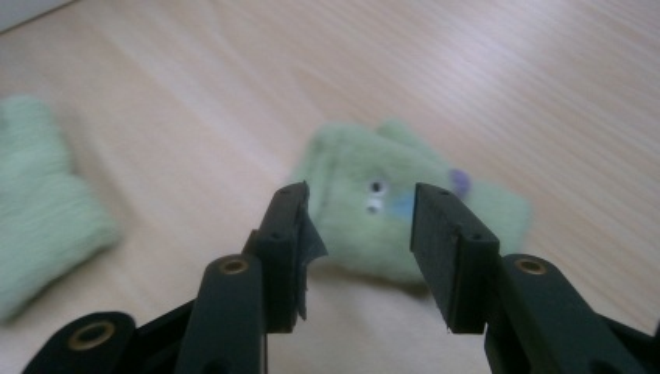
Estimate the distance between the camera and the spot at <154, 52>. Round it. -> Around 8 inches
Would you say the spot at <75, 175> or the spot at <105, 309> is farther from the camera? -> The spot at <75, 175>
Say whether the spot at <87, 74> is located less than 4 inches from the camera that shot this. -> No
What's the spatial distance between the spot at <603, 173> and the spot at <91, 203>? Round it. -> Around 11 inches
